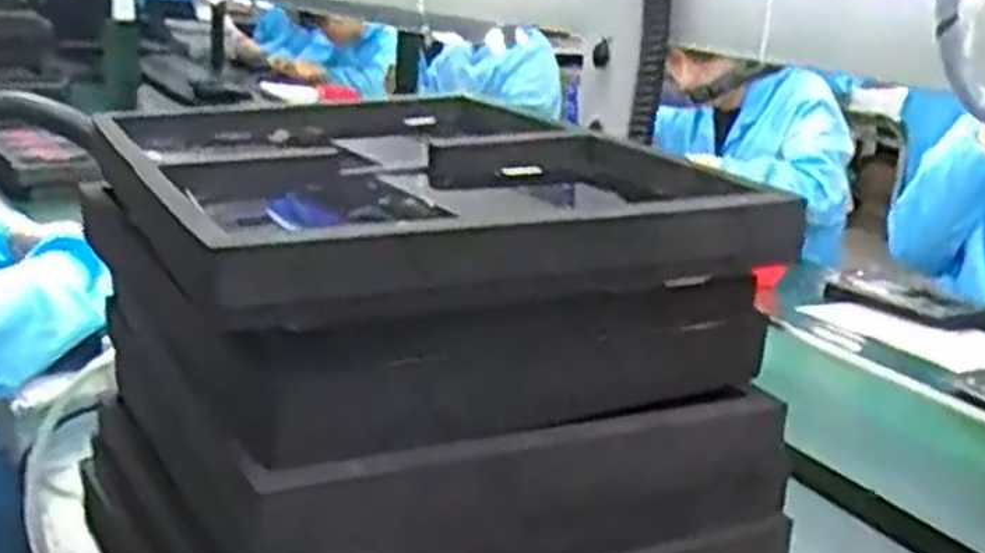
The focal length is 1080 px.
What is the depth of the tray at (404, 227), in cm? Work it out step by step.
Endpoints: (139, 231), (797, 200)
Actual size ≈ 39.5 cm
Size in pixels = √((797 - 139)² + (231 - 200)²) = 659 px
Distance = focal length · actual size / size in pixels = 1080 · 39.5 / 659 = 64.7 cm
